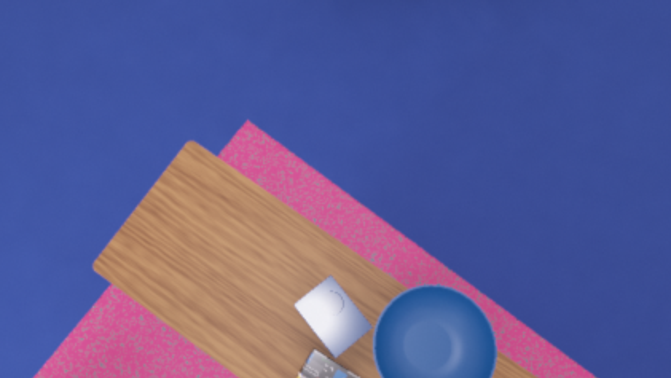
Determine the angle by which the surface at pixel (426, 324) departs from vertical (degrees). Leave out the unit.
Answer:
88
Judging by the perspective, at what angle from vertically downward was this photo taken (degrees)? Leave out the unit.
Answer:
14
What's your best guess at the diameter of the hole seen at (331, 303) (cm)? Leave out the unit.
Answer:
3
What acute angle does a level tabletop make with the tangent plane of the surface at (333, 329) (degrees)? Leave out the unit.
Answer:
0
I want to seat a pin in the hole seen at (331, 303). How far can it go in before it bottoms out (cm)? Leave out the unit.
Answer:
1
